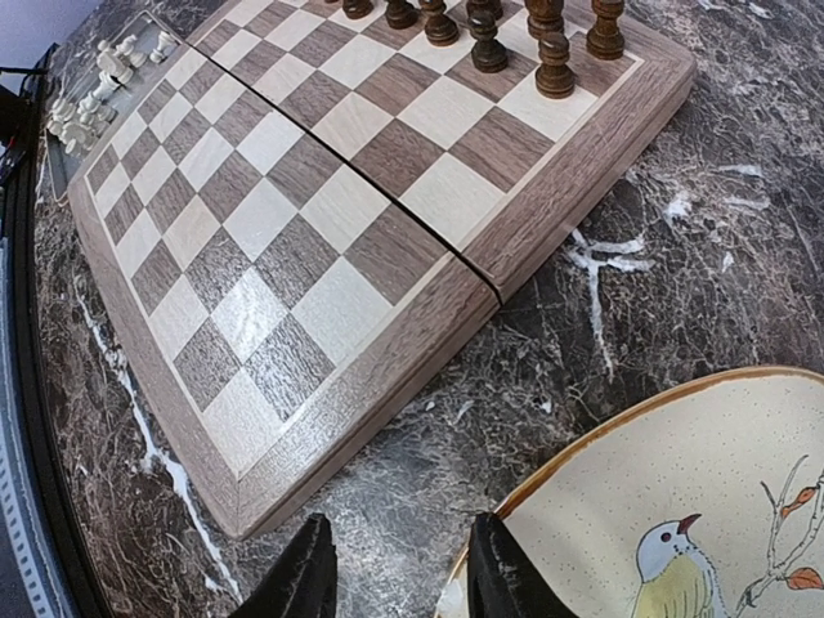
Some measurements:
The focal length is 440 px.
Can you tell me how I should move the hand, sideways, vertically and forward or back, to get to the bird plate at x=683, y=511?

9.7 cm right, then 2.8 cm down, then 1.6 cm forward

